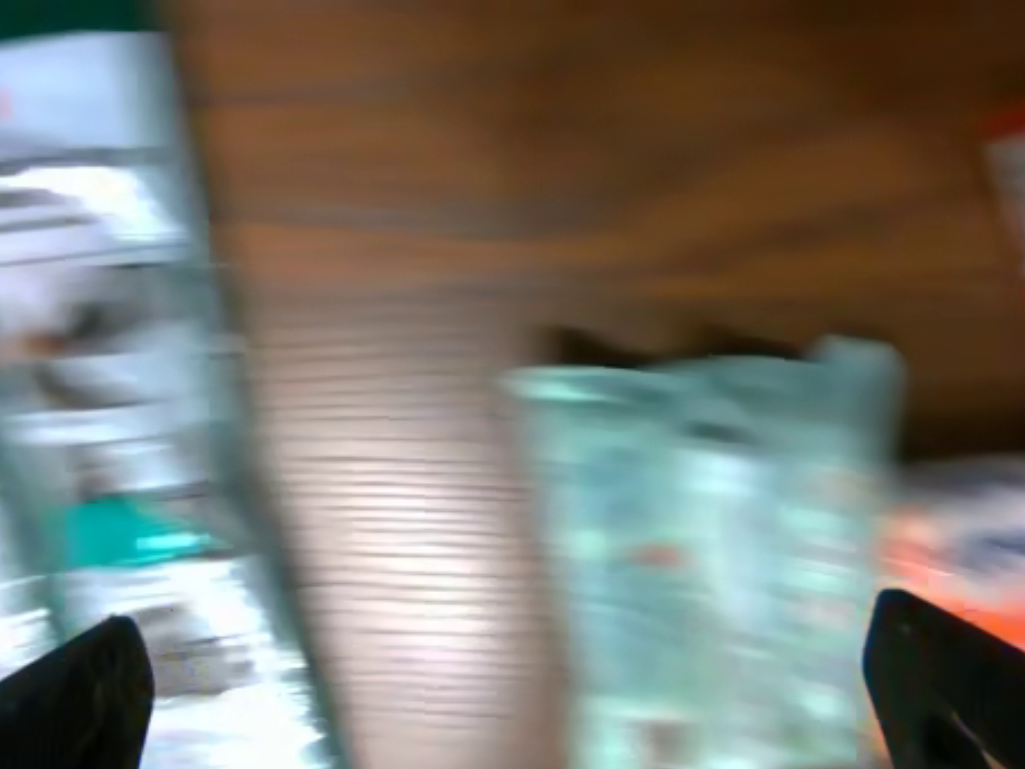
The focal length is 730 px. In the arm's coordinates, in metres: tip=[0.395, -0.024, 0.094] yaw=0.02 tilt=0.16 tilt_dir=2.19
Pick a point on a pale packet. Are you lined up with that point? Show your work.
Pale packet: pixel (711, 561)
Where the gripper would land: (526, 420)
Offset right in the picture ≈ 0.052 m
Offset up in the picture ≈ -0.040 m
Picture right, in the arm's axes = (cos(yaw), sin(yaw)) = (cos(0.02), sin(0.02)) = (1.000, 0.020)
Picture up, in the arm's axes = (-sin(yaw), cos(yaw)) = (-0.020, 1.000)
Move = offset right · picture right + offset up · picture up = 0.052 · (1.000, 0.020) + (-0.040) · (-0.020, 1.000) = (0.053, -0.039) m
Target = tip + move = (0.395, -0.024) + (0.053, -0.039) = (0.448, -0.063) m
Length of the move = √(0.053² + (-0.039)²) = 0.066 m
Lined up (within 0.02 m)? 0.066 ≥ 0.02, so no
